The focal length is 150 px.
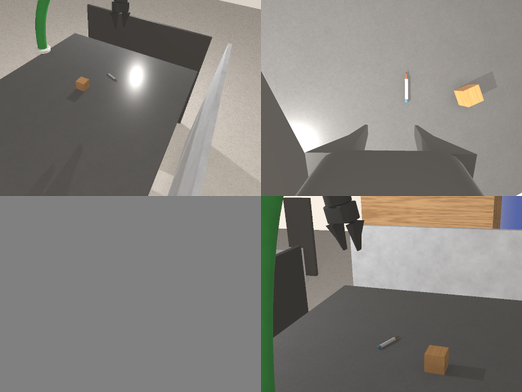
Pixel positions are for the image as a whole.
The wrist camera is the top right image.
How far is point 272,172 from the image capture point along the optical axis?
496 millimetres

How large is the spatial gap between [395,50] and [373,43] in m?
0.063

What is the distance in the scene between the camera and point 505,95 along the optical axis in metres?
0.456

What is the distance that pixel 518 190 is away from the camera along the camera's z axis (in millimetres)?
491

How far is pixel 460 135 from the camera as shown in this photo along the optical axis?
1.475ft

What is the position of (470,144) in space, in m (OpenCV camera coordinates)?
(0.244, 0.143, 0.456)

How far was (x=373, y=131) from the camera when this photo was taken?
1.370 feet

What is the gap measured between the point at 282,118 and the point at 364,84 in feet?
1.630

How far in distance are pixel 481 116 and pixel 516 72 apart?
174 millimetres

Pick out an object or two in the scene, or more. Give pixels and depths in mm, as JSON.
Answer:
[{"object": "cube", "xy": [468, 95], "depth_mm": 392}, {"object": "pen", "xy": [406, 88], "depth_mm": 409}]

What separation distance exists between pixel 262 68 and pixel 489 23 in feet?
2.069

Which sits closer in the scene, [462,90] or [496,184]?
[462,90]

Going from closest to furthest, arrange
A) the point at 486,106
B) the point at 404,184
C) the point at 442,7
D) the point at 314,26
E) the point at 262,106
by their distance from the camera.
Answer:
the point at 404,184
the point at 314,26
the point at 442,7
the point at 486,106
the point at 262,106

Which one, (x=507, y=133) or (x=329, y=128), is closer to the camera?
(x=329, y=128)

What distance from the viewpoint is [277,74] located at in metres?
0.376

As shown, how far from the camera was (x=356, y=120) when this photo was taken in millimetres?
409

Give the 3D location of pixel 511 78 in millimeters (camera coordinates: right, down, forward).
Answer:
(369, -60, 454)

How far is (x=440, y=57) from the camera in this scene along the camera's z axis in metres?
0.423
